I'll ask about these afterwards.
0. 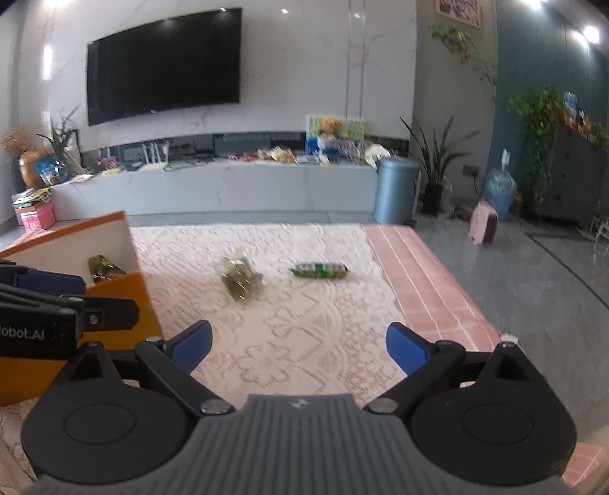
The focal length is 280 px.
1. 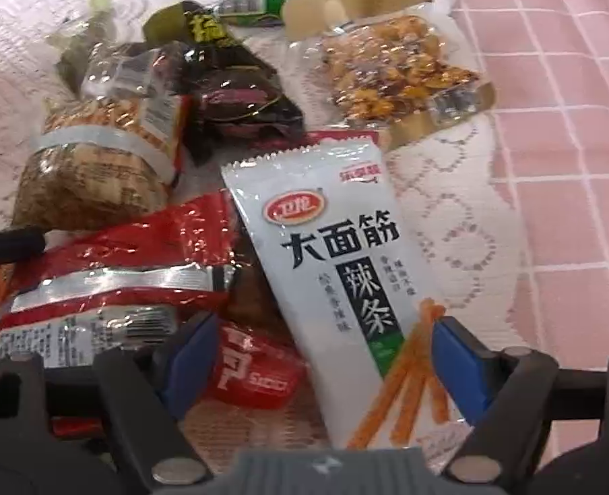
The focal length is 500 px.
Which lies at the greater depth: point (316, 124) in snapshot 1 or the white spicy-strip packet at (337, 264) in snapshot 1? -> Point (316, 124) in snapshot 1, it's more distant.
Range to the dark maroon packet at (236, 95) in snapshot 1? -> Looks like 0.23 m.
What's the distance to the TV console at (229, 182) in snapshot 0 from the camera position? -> The depth is 1.73 m.
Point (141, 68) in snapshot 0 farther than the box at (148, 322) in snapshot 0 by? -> Close to 1.13 m.
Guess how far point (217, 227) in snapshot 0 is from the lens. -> Around 0.62 m.
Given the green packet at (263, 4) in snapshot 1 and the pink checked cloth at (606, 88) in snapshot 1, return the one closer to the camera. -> The closer one is the pink checked cloth.
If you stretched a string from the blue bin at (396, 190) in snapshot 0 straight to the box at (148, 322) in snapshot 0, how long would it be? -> It's about 1.57 m.
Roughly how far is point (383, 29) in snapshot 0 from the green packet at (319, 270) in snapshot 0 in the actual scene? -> Around 1.96 m.
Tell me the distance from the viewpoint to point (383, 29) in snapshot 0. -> The depth is 1.44 m.
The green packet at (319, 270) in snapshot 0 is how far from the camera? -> Roughly 0.44 m.
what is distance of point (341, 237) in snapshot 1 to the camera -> That's 0.17 m.
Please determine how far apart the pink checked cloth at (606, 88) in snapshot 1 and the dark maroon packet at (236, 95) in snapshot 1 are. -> ~0.21 m
